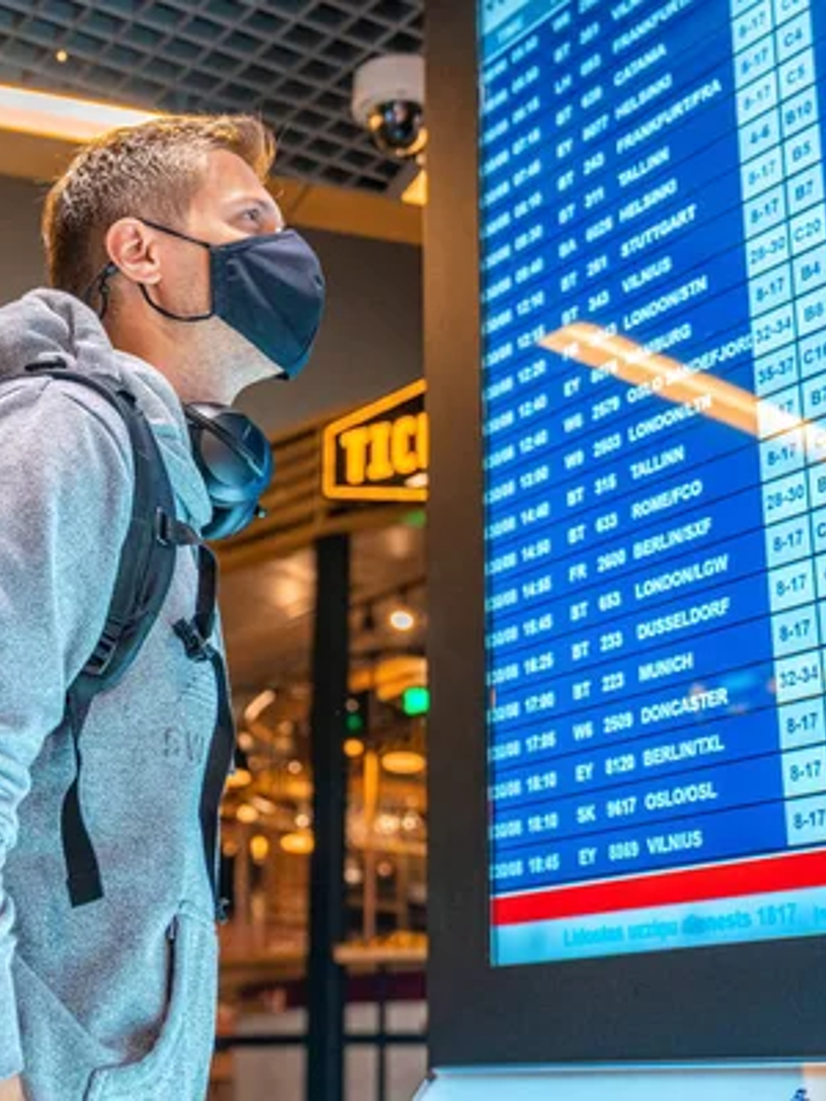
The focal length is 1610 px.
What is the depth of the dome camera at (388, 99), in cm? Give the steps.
Edge pixels: (395, 52), (395, 158)
Actual size ≈ 24.2 cm
Size in the image = 158 - 52 = 106 px
Distance = focal length · actual size / size in the image = 1610 · 24.2 / 106 = 367.6 cm
